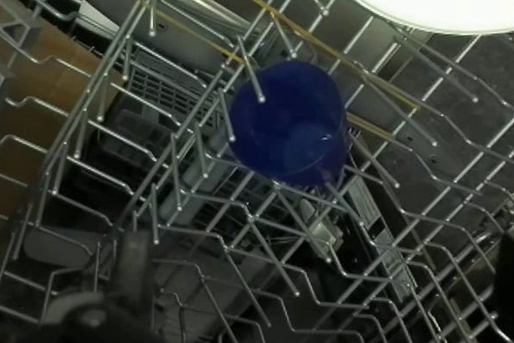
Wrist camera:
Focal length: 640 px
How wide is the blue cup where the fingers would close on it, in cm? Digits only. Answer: 7.6
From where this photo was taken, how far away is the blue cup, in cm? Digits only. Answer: 41.1
